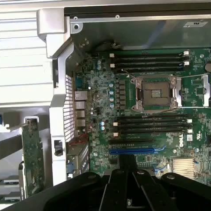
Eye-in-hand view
Need to know how much deeper the motherboard @ <192, 145> is than the surface at <63, 85>. In cm, please. My estimate is 12.4 centimetres.
Does the surface at <64, 61> or the open processor socket @ <156, 93> sit farther from the camera? The open processor socket @ <156, 93>.
Find the depth of the surface at <85, 26>. In cm, please. 23.8 centimetres from the camera.
How far away does the surface at <93, 124> sit from the point where this was shot? In cm, please. 35.7 centimetres or so.
Estimate how far the surface at <63, 85> lies from the motherboard @ <192, 145> in the physical scene. In cm, please. Around 28.7 centimetres, point to point.
